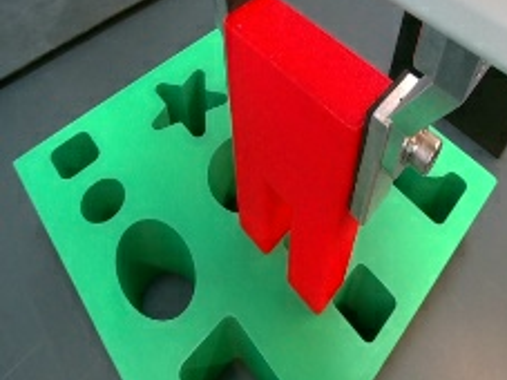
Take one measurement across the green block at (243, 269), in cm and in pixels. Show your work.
True span ≈ 24.2 cm
Edges: (44, 143), (386, 359)
Span in pixels = √((386 - 44)² + (359 - 143)²) = 404 px
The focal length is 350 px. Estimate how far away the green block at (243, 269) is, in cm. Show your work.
Distance = focal length × true span / span in pixels = 350 × 24.2 / 404 = 21.0 cm
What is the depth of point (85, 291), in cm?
19.0
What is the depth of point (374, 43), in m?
0.387
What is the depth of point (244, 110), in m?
0.146
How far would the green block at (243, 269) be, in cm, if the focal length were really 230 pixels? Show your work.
Distance = focal length × true span / span in pixels = 230 × 24.2 / 404 = 13.8 cm
